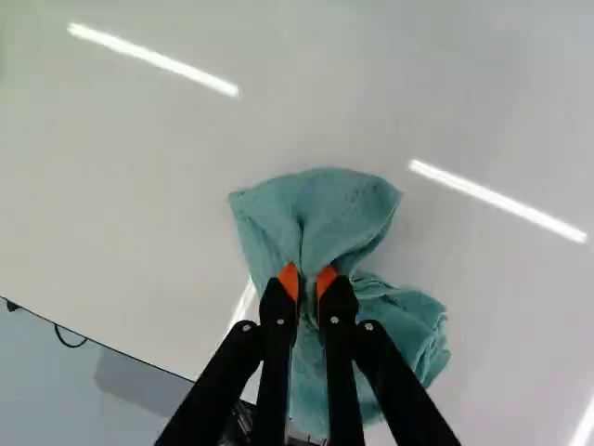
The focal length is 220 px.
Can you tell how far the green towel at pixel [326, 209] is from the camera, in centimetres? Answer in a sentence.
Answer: Seen from the camera, the green towel at pixel [326, 209] lies at a depth of 15.8 cm.
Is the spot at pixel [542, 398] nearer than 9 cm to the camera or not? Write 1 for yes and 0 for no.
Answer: 0
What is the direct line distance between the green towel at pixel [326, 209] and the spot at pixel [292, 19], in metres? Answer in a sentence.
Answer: The green towel at pixel [326, 209] and the spot at pixel [292, 19] are 0.193 m apart.
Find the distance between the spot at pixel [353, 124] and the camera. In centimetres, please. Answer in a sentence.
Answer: The spot at pixel [353, 124] lies at roughly 20.9 cm from the camera.
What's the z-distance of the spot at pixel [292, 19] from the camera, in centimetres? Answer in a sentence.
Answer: The spot at pixel [292, 19] appears at a camera distance of 20.7 cm.
